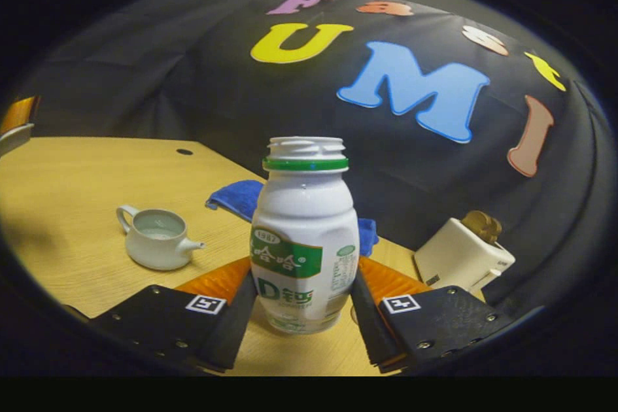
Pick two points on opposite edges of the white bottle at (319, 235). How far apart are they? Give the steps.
Actual size ~ 5.5 cm
Endpoints: (250, 235), (359, 235)
Size in the image = 359 - 250 = 109 px
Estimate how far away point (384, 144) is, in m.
0.42
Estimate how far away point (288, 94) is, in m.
0.49
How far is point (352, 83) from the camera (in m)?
0.41
